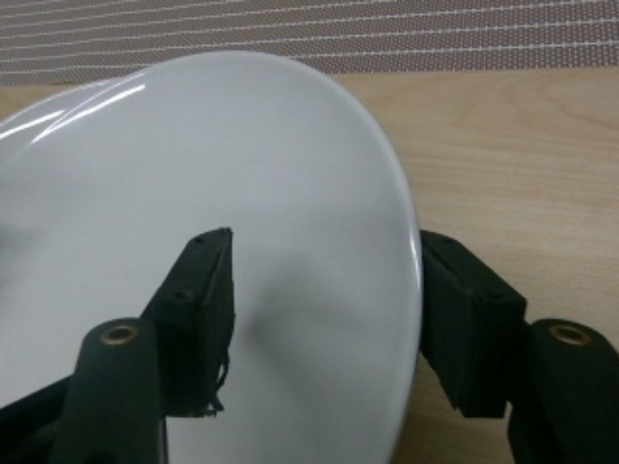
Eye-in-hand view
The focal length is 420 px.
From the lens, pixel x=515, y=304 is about 2.8 inches away.
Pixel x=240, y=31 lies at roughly 9.0 inches from the camera.
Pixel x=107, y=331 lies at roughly 2.6 inches from the camera.
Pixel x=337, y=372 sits 3.5 inches from the camera.
